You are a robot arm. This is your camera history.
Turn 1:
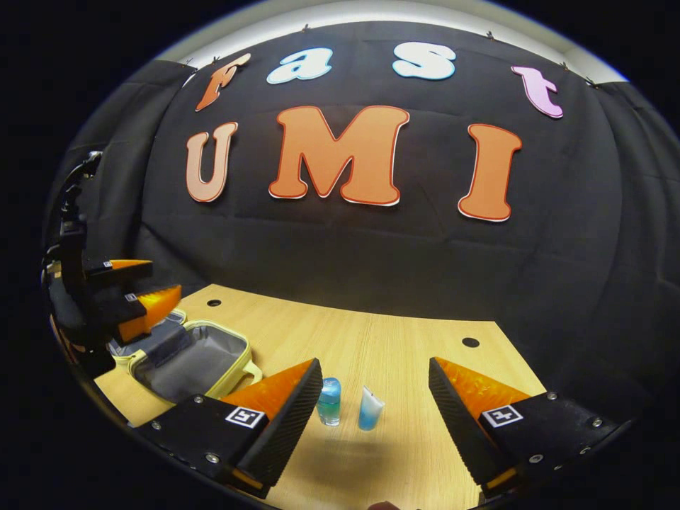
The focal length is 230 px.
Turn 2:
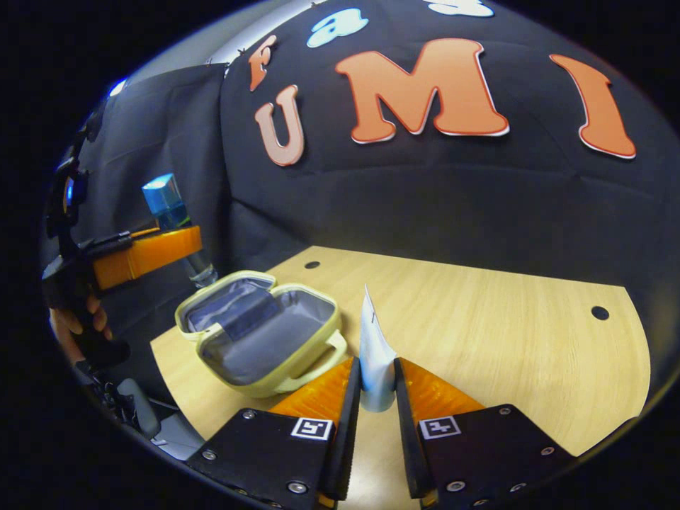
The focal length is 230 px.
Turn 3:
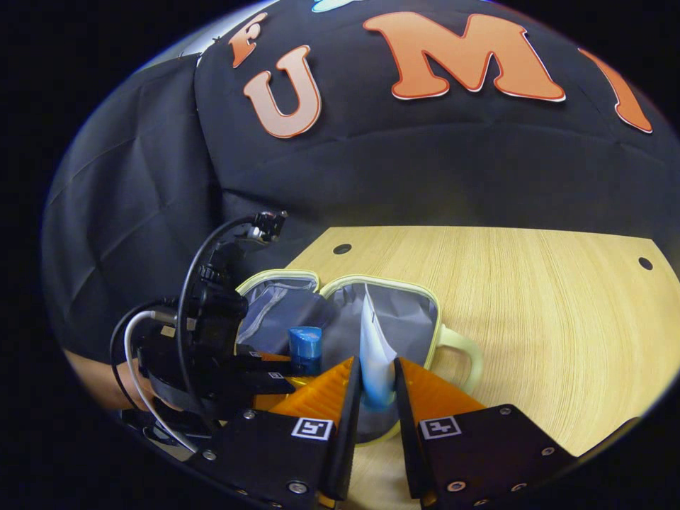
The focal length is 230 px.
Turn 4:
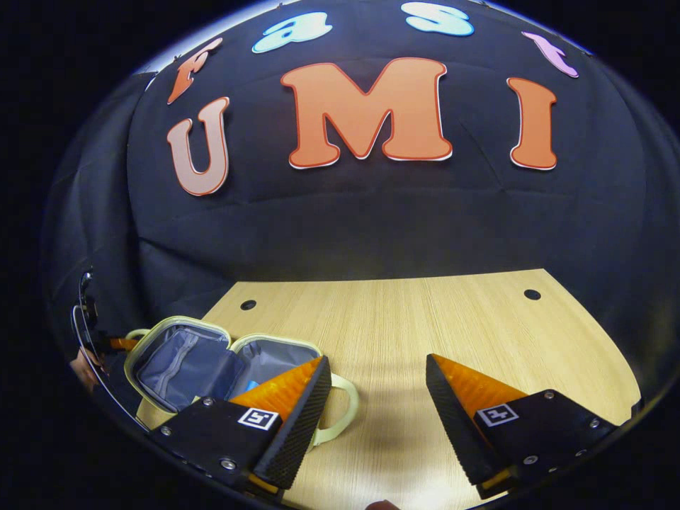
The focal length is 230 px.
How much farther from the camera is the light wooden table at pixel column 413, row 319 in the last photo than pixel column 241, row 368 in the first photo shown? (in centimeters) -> 14.7 cm
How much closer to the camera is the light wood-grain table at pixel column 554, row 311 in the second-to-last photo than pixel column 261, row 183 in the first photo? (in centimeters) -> 36.7 cm
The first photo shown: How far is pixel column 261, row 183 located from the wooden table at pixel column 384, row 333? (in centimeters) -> 59.3 cm
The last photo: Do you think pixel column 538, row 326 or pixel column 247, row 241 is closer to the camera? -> pixel column 538, row 326
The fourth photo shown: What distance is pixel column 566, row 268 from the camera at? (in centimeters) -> 53.2 cm
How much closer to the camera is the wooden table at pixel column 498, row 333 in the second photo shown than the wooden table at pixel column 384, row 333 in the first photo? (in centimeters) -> 27.4 cm
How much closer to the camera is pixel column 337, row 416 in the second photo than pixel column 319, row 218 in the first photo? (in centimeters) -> 53.8 cm
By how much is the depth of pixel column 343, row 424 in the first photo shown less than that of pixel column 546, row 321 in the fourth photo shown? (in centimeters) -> 8.9 cm
